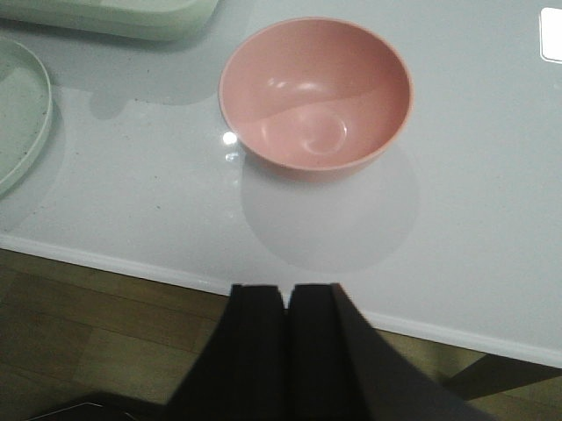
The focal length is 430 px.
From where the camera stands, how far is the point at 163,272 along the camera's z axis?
0.308 meters

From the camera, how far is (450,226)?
1.039ft

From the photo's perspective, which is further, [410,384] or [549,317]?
[549,317]

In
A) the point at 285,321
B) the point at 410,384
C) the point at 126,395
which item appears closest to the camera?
the point at 410,384

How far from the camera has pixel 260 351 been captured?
0.081 m

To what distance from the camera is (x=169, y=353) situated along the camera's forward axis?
1038 millimetres

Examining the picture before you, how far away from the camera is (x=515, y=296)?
29.4 cm

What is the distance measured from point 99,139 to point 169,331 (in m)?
0.803

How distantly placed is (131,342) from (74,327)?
15.1cm

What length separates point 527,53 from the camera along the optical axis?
38.7cm

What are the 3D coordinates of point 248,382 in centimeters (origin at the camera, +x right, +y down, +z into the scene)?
(-0.5, 3.1, 7.3)

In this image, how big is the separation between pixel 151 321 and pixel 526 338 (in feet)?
3.087

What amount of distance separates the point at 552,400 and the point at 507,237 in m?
0.898

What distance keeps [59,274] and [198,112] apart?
95.1 cm

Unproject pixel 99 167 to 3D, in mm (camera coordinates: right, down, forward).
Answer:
(-141, -26, 344)

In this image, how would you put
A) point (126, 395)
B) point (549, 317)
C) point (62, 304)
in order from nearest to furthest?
point (549, 317) < point (126, 395) < point (62, 304)

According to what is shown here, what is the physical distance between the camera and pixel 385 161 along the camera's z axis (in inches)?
13.46

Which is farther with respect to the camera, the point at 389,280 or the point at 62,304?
the point at 62,304

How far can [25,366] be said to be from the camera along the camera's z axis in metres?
1.040

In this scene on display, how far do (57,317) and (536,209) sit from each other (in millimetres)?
1098

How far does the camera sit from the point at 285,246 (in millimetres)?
313

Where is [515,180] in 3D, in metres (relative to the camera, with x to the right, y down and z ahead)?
(0.181, -0.015, 0.332)

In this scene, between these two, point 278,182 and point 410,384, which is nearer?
point 410,384
